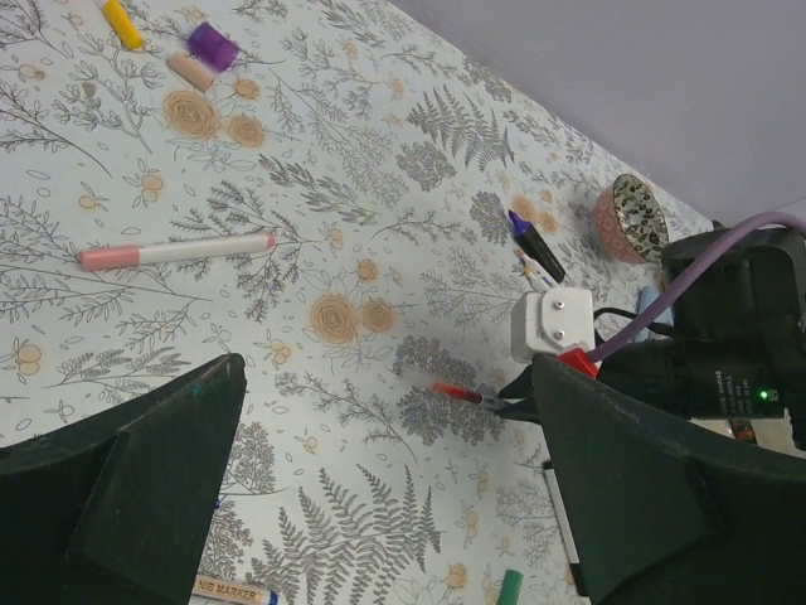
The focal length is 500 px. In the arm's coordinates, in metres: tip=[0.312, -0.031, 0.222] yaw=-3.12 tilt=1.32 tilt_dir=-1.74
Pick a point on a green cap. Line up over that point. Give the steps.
Green cap: at (513, 579)
Where the gripper would land: (200, 436)
Gap right in the image ≈ 0.262 m
Gap up in the image ≈ -0.095 m
Image right, in the arm's axes = (cos(yaw), sin(yaw)) = (cos(-3.12), sin(-3.12)) = (-1.000, -0.022)
Image up, in the arm's axes = (-sin(yaw), cos(yaw)) = (0.022, -1.000)
Move = gap right × image right + gap up × image up = 0.262 × (-1.000, -0.022) + (-0.095) × (0.022, -1.000) = (-0.264, 0.089) m
Goal = tip + move = (0.312, -0.031) + (-0.264, 0.089) = (0.048, 0.058) m
Distance to move = √((-0.264)² + 0.089²) = 0.279 m
Lined up already (within 0.02 m)? 0.279 ≥ 0.02, so no
